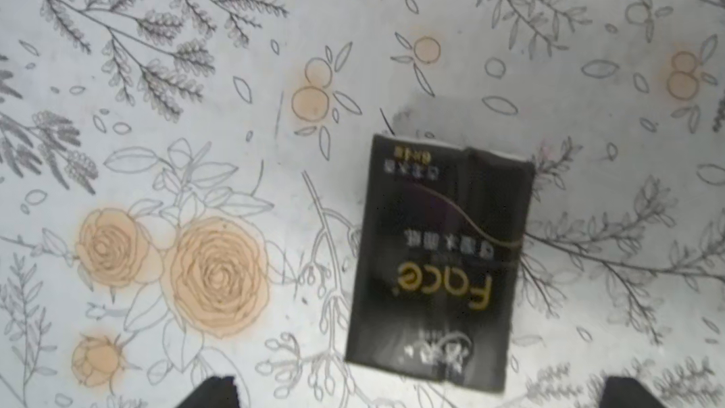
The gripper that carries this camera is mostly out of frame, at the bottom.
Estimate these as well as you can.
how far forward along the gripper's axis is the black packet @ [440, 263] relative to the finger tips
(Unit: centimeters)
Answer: 3.6 centimeters.
